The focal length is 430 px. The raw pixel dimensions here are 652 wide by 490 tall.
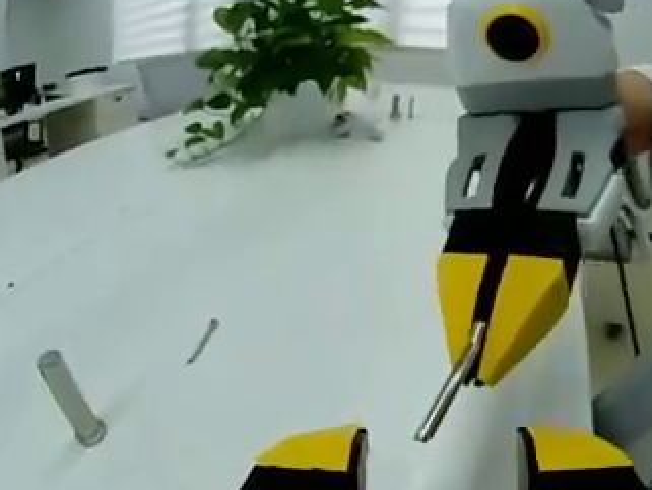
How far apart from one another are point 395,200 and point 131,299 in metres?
0.365

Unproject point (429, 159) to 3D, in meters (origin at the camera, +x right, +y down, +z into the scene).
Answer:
(0.186, -0.156, 0.759)

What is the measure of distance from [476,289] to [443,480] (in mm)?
131

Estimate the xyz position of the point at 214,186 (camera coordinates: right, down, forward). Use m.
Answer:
(-0.180, -0.091, 0.666)

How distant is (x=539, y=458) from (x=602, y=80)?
5.89 inches

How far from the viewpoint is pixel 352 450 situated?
0.096 metres

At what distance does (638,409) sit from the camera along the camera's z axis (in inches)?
8.01

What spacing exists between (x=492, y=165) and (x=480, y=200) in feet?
0.065

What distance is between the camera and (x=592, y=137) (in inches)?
5.97

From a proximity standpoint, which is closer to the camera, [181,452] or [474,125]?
[474,125]

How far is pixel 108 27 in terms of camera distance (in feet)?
11.526

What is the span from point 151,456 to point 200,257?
25.5cm

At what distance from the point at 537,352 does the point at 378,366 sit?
0.399 ft

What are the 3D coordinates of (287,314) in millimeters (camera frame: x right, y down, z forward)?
(-34, 58, 361)

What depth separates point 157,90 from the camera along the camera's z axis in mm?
1317

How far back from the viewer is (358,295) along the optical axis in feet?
1.245

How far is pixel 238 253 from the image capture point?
1.523ft

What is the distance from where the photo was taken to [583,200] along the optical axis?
0.459 feet

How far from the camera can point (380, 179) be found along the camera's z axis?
25.99 inches

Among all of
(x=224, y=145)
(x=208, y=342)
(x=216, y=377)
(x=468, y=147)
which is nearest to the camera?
(x=468, y=147)

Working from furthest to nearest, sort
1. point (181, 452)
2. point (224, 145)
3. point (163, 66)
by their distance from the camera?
point (163, 66) → point (224, 145) → point (181, 452)

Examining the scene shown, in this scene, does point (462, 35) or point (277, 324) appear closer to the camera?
point (462, 35)

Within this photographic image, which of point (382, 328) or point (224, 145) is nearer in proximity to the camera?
point (382, 328)
